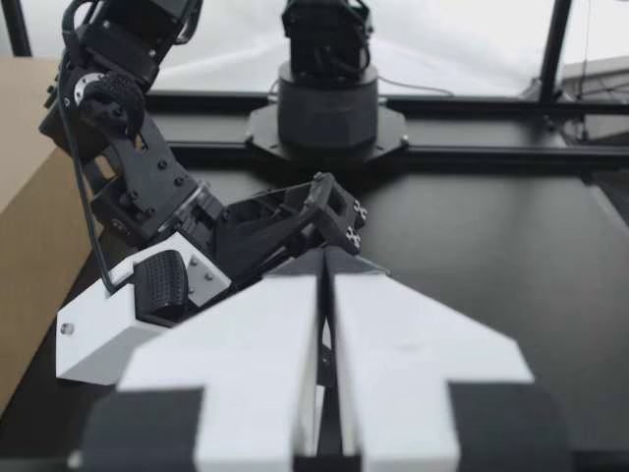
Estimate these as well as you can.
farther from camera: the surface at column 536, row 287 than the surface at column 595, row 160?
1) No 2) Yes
1)
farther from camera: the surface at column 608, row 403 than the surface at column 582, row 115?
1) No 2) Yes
1)
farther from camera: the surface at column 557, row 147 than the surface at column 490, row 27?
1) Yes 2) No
2)
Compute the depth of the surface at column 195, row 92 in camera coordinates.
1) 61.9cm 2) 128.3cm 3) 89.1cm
3)
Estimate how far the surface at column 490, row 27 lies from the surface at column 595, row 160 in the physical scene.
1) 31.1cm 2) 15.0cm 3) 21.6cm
1)
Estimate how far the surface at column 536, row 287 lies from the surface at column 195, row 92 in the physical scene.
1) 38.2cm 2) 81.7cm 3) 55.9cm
3)
